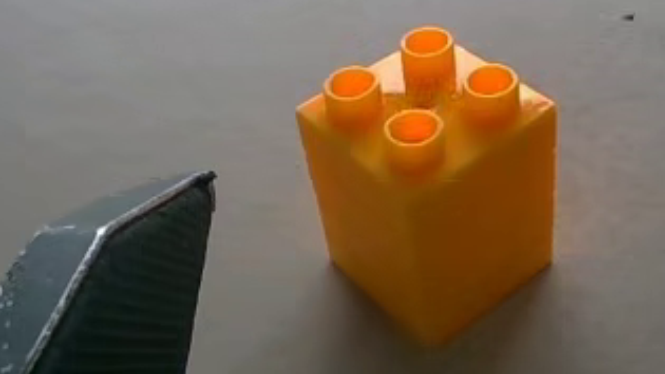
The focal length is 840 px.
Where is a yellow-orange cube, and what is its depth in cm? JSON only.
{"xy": [427, 144], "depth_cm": 12.9}
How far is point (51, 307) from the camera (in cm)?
6.5
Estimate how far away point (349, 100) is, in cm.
13.8
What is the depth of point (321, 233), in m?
0.17
